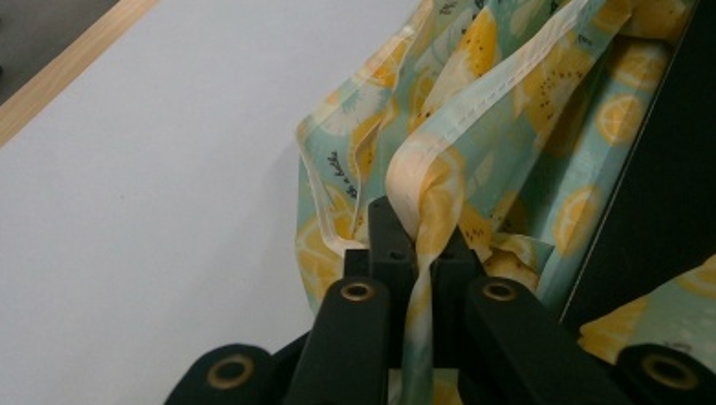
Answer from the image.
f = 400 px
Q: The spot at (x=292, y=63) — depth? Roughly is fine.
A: Roughly 0.25 m.
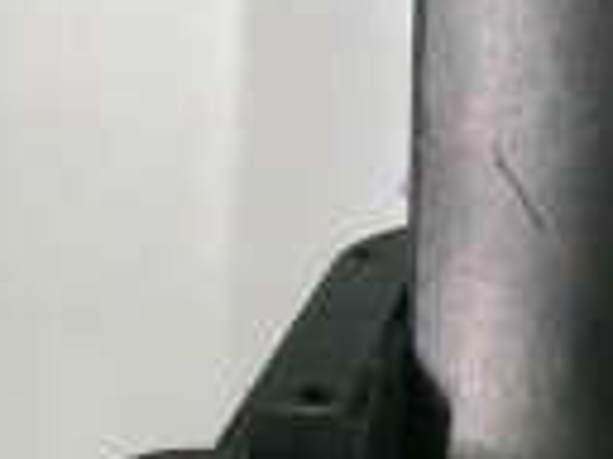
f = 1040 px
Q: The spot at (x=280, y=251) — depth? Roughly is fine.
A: Roughly 0.15 m.
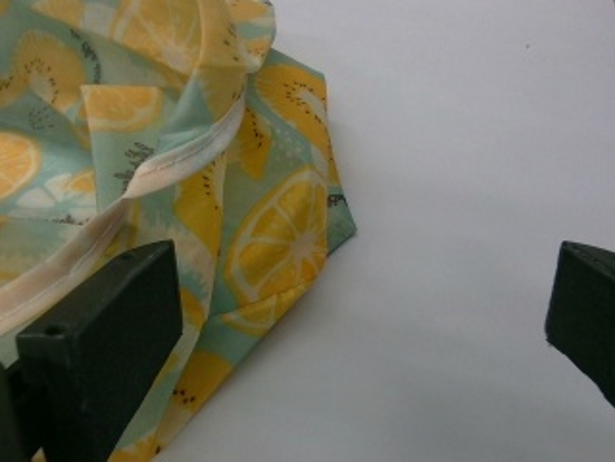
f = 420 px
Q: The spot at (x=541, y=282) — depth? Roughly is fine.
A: Roughly 0.16 m.
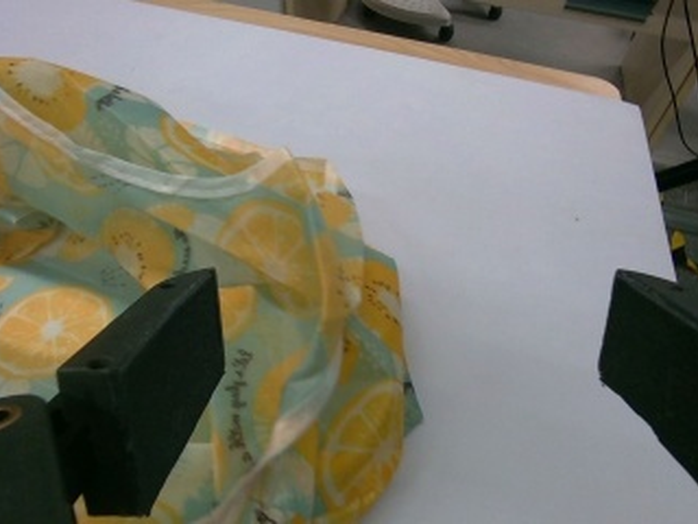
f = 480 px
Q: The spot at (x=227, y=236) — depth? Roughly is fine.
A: Roughly 0.18 m.
